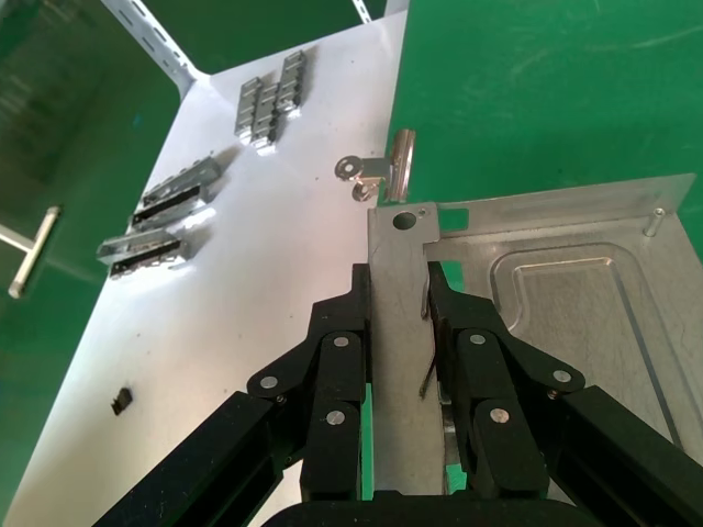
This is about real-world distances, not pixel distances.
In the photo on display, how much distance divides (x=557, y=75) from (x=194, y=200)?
1.619 feet

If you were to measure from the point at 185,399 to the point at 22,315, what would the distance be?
2255mm

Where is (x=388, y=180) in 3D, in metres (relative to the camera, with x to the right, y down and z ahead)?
(0.030, -0.068, 0.392)

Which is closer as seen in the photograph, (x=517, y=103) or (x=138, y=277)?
(x=517, y=103)

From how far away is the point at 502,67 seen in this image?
39.7cm

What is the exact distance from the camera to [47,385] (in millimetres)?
1986

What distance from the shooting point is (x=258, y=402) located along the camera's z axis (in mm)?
102

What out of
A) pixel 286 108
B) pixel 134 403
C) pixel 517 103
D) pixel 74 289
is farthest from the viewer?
pixel 74 289

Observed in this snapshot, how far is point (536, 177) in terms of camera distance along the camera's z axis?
1.093 feet

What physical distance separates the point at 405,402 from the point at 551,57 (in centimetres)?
35.3

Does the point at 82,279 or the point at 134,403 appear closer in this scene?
the point at 134,403

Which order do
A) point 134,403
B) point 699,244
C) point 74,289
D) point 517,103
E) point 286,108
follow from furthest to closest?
point 74,289 > point 286,108 > point 134,403 > point 517,103 > point 699,244

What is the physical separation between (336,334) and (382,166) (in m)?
0.296

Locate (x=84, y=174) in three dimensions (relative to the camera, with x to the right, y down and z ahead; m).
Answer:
(-1.481, -0.497, 2.684)

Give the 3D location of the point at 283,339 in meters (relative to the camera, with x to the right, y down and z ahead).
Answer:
(-0.072, 0.082, 0.512)

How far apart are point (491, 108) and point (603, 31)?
0.105 m

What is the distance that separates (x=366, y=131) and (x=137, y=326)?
39.1 centimetres

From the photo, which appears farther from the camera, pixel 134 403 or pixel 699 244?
pixel 134 403

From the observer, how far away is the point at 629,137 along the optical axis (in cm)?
31.7

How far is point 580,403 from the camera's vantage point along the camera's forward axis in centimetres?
9.7

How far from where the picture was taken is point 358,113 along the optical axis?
63.4 cm

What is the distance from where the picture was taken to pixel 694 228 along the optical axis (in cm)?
27.1

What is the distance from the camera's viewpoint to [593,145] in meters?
0.326
